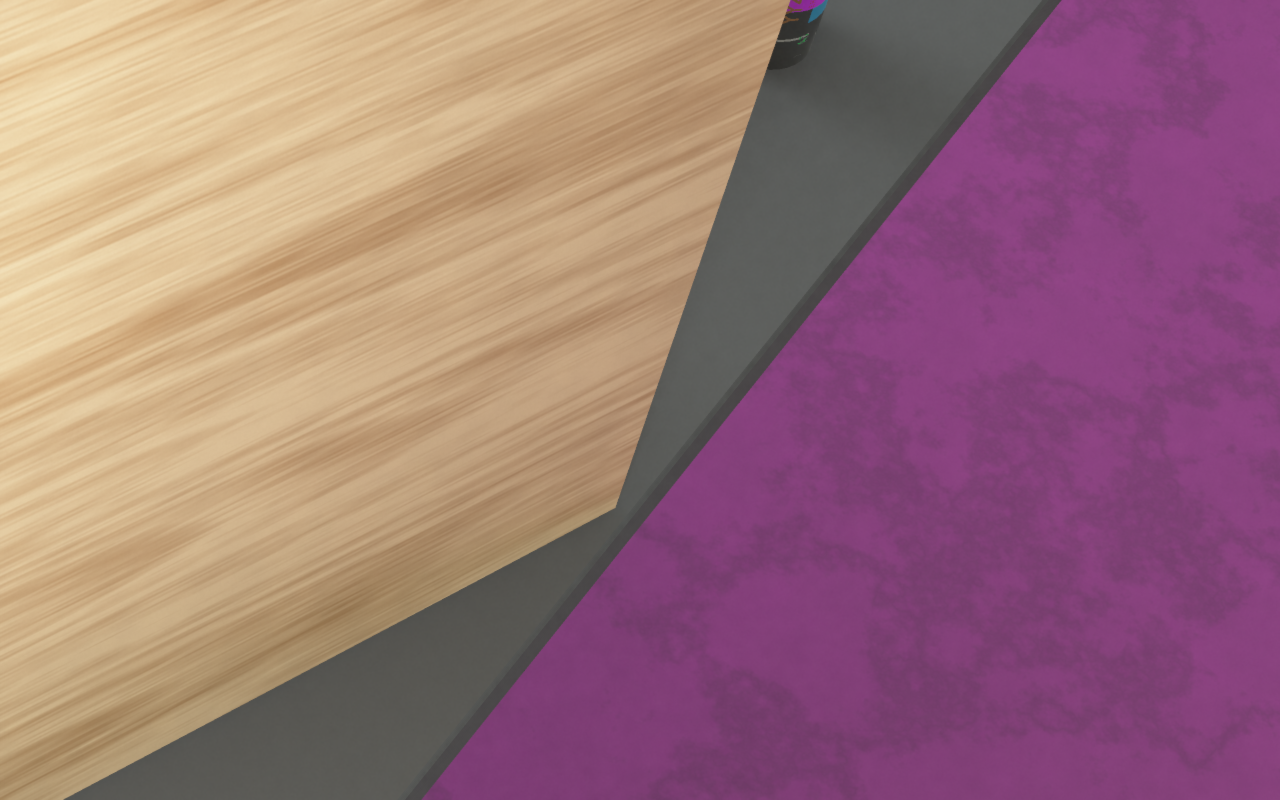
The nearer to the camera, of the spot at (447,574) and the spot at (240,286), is the spot at (240,286).
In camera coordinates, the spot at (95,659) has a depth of 1.35 m.
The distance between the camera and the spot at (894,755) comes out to 2.28 m.
